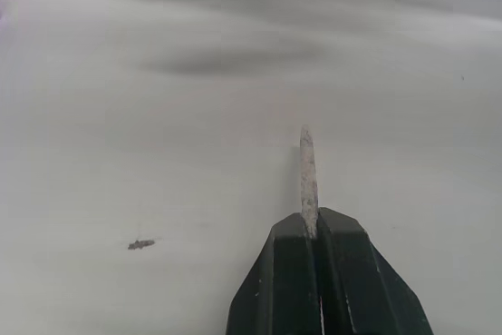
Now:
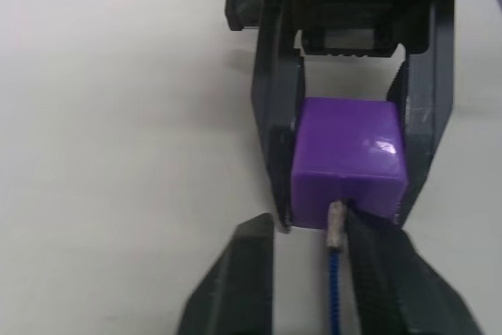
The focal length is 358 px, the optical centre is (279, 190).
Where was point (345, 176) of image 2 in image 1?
moved
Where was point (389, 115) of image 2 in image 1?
moved
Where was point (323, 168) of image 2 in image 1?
moved
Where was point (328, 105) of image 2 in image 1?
moved
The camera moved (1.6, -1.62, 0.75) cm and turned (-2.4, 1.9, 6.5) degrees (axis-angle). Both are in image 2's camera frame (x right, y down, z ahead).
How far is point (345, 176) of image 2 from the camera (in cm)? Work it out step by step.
Same point in image 1: it moved, so can't triangulate
Estimated depth ≈ 9.2 cm
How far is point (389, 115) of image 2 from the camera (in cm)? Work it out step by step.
Same point in image 1: it moved, so can't triangulate
Estimated depth ≈ 10.1 cm
